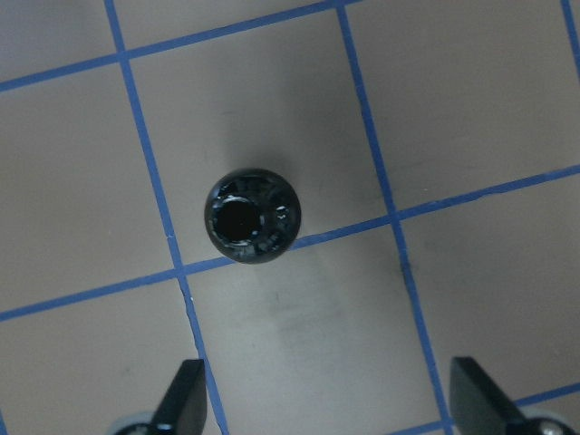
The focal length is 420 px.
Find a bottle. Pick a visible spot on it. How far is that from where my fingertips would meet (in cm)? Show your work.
Where the fingertips would meet: pixel (324, 369), depth ≈ 16.0 cm
Bottle: pixel (252, 206), depth ≈ 33.5 cm
Forward = object depth - fingertip depth = 33.5 - 16.0 = 17.5 cm
Right of the fingertips ≈ -4.5 cm
Down from the fingertips ≈ -6.7 cm
Straight-line distance = sqrt(forward^2 + right^2 + down^2) = sqrt(17.5^2 + (-4.5)^2 + (-6.7)^2) = 19.3 cm
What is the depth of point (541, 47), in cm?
45.7
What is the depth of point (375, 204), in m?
0.458
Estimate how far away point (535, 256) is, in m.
0.462
